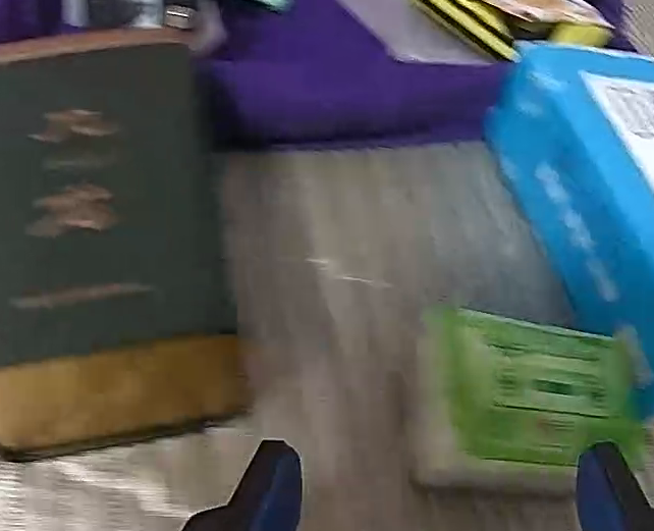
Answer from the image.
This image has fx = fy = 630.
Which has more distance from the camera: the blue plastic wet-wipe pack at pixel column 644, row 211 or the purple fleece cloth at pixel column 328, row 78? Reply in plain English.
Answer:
It's the purple fleece cloth.
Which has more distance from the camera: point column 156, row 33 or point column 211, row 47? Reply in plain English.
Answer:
It's point column 211, row 47.
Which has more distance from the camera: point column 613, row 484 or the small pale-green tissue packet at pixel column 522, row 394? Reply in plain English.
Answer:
It's the small pale-green tissue packet at pixel column 522, row 394.
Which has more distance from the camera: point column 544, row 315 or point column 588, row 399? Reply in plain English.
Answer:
It's point column 544, row 315.
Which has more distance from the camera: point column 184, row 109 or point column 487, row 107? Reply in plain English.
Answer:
It's point column 487, row 107.
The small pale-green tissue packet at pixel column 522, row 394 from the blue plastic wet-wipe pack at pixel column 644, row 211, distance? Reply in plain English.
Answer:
Around 7.9 cm, point to point.
